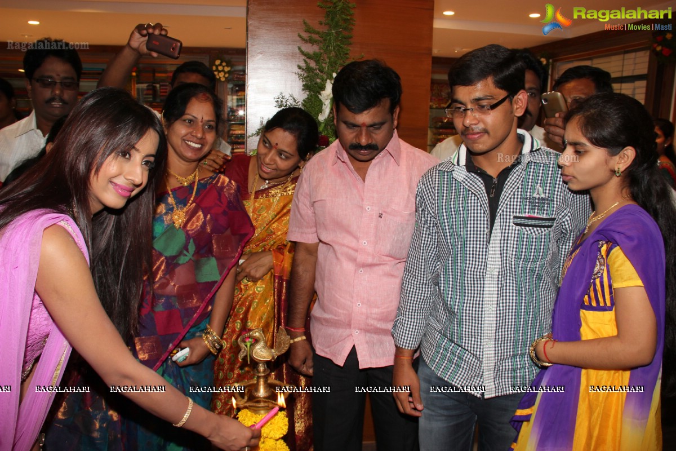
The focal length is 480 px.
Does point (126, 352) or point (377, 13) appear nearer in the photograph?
point (126, 352)

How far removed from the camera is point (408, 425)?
6.20ft

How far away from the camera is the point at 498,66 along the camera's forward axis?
1.51 m

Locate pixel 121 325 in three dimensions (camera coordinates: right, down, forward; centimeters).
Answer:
(-74, 34, 164)

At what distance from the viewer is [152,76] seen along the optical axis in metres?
8.99

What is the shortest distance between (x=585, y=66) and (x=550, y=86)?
248 inches

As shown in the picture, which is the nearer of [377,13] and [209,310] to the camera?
[209,310]

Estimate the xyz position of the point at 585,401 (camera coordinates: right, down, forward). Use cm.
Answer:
(73, 52, 143)

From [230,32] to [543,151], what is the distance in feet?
23.9

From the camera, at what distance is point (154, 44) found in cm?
210

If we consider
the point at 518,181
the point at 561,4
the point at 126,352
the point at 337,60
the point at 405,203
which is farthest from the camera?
the point at 561,4

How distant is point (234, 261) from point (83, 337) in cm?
89

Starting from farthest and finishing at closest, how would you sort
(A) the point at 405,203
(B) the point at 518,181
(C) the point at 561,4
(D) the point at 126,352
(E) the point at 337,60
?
(C) the point at 561,4 > (E) the point at 337,60 > (A) the point at 405,203 > (B) the point at 518,181 > (D) the point at 126,352

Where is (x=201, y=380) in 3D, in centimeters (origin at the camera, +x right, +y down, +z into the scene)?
(-57, 65, 203)

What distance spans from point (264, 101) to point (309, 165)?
98 centimetres

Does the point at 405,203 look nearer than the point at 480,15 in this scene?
Yes

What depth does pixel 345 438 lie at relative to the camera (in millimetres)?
1961

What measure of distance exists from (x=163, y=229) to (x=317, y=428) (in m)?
1.03

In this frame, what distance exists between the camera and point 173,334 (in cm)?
194

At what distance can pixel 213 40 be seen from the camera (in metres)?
8.33

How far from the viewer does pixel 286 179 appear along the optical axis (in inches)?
94.1

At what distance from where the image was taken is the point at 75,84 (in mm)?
2691

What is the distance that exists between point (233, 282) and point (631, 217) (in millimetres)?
1521
